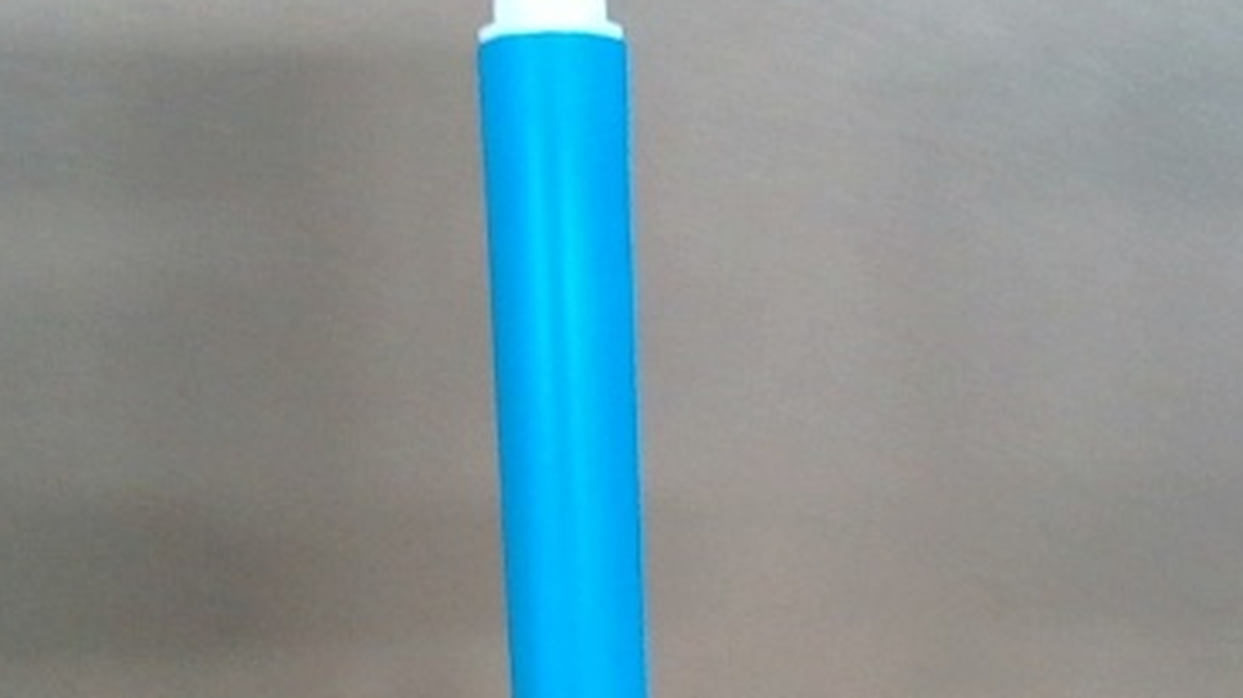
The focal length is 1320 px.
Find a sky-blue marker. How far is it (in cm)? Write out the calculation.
Position in the image: (553, 49)
Edge pixels: (500, 438), (635, 431)
Span in pixels = √((635 - 500)² + (438 - 431)²) = 135 px
True span ≈ 1.4 cm
Distance from the camera = focal length × true span / span in pixels = 1320 × 1.4 / 135 = 13.7 cm
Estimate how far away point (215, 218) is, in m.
0.256
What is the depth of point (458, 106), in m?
0.253
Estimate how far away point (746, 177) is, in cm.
26.1
